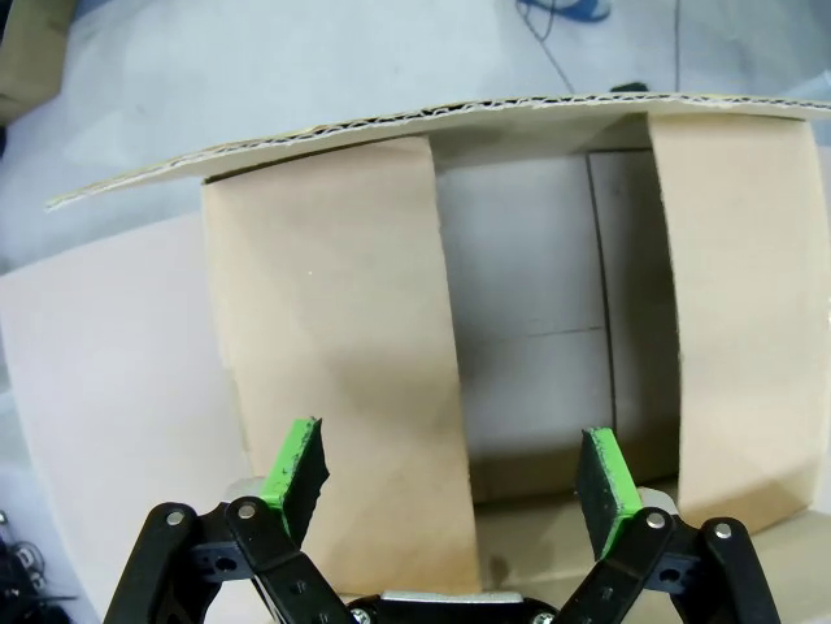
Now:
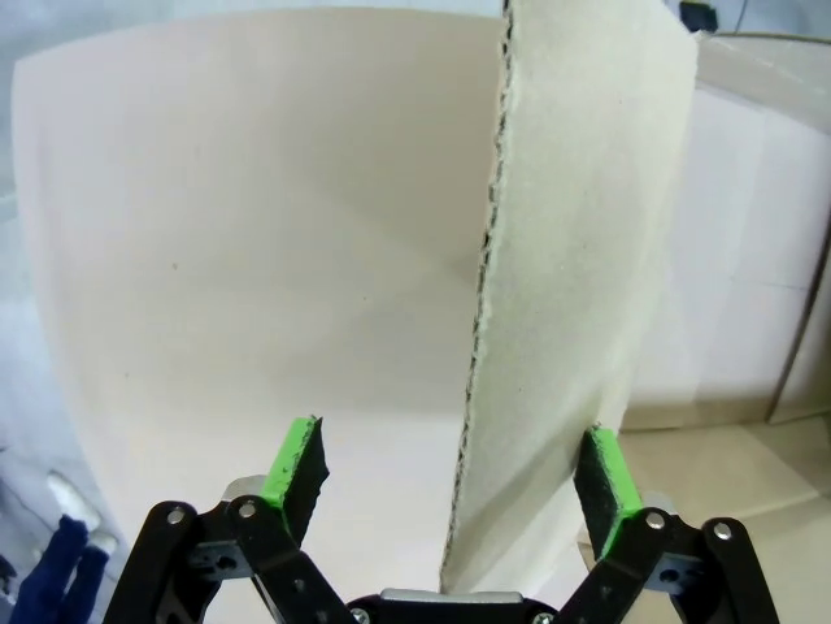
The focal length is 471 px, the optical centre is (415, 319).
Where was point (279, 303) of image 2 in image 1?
[134, 422]
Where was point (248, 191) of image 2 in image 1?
[106, 351]
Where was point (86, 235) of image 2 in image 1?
[41, 384]
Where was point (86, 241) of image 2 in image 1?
[42, 387]
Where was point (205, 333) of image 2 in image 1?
[103, 445]
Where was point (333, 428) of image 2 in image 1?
hidden
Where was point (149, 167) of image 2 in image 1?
[63, 341]
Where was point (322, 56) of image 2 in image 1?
[124, 263]
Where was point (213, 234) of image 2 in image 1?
[96, 380]
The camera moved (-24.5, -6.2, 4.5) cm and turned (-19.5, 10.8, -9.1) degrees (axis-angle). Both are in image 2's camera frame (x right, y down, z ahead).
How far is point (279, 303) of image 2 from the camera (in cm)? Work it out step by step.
Match in image 1: (134, 422)
Lens distortion: too large to triangulate
Depth: about 27.5 cm
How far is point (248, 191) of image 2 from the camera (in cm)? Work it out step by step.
Match in image 1: (106, 351)
Lens distortion: too large to triangulate
Depth: about 24.4 cm
